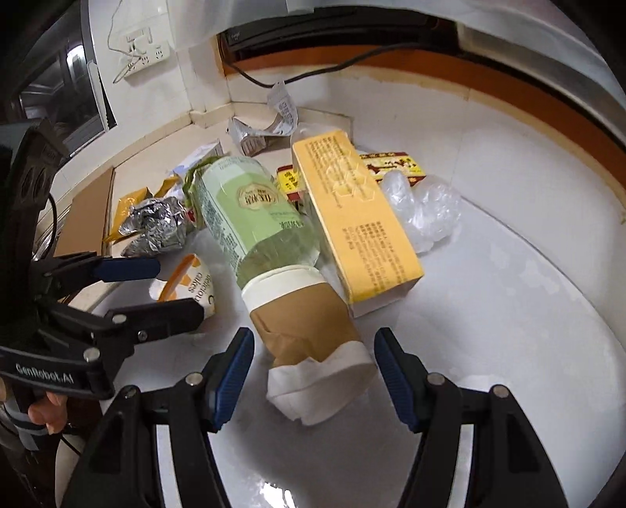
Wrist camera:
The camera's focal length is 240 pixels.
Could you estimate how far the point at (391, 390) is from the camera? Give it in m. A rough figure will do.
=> 0.09 metres.
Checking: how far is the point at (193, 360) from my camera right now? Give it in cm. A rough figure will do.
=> 14 centimetres.
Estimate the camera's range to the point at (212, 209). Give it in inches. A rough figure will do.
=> 6 inches.
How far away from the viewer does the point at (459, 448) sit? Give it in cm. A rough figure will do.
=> 9 centimetres.
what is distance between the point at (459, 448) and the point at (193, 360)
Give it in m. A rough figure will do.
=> 0.17 metres.
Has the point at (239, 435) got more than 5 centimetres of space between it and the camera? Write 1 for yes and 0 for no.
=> 1
